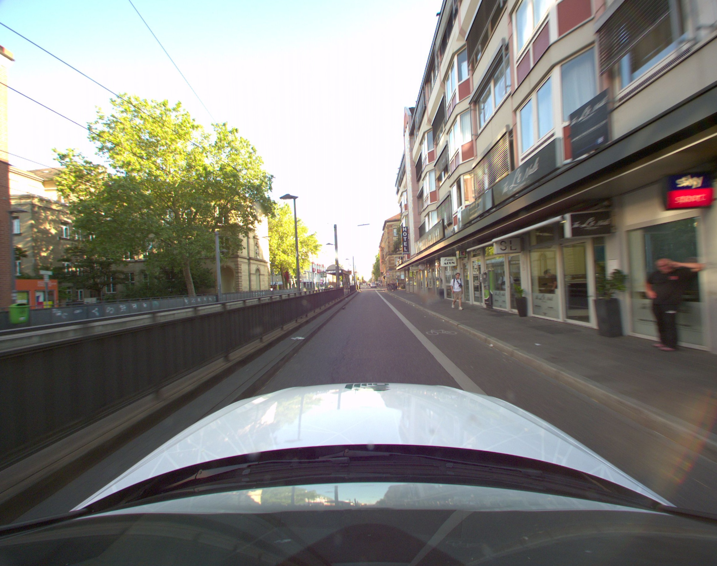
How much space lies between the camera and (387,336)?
7530 millimetres

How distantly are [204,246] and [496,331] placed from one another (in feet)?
84.4

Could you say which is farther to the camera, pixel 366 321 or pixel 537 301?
pixel 366 321

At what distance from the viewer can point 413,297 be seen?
78.0ft

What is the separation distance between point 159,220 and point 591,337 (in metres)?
28.7

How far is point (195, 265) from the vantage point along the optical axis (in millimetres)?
31984

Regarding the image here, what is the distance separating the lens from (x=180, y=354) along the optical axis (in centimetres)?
333

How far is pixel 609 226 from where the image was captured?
5827mm

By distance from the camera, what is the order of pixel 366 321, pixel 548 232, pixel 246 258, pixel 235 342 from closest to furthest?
pixel 235 342 < pixel 548 232 < pixel 366 321 < pixel 246 258

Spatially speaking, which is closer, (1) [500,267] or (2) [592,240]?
(2) [592,240]

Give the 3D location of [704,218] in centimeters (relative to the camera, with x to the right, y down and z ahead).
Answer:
(537, -98, 423)

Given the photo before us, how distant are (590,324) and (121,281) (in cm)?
4577

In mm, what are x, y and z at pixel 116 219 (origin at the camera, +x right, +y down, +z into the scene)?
(-21708, -5345, 23547)

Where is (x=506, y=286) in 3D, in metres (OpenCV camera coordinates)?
(5.60, 0.19, 10.51)

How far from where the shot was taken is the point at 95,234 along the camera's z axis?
21.1 metres

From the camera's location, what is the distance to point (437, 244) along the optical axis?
15.9 metres

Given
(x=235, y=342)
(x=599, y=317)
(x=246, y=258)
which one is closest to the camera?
(x=235, y=342)

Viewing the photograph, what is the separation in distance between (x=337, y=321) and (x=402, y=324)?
9.91 ft

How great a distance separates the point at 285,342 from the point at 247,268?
39665 mm

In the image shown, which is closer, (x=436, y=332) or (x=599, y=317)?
(x=599, y=317)

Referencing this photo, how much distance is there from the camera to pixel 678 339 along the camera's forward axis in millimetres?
4770

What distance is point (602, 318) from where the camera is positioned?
5.81 m

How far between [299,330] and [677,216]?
8528 millimetres
